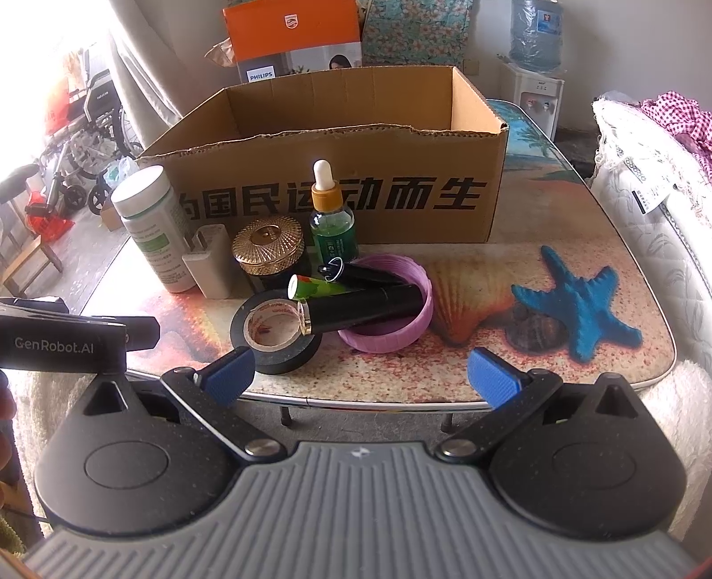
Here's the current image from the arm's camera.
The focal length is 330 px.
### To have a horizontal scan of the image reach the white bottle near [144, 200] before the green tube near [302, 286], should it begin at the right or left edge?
left

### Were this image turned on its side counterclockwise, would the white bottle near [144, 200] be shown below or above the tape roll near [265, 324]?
below

